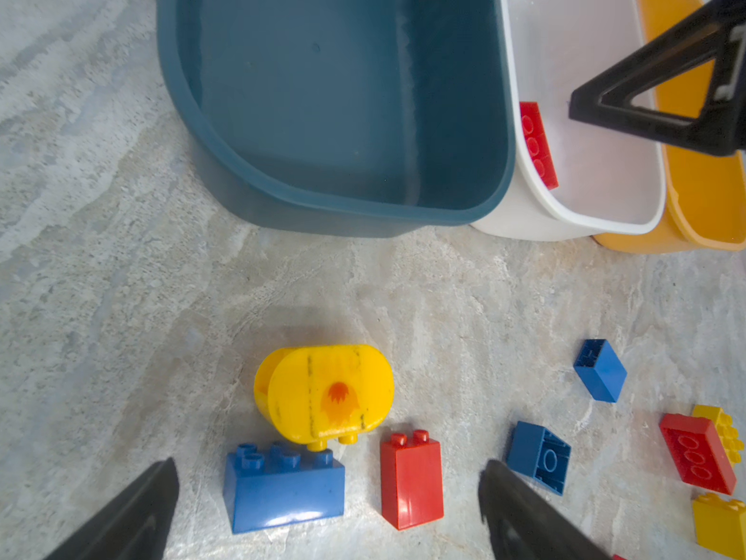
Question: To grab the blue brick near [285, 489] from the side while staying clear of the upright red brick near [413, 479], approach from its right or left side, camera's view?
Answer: left

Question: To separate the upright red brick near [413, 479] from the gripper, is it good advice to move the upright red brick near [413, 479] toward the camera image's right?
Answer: yes

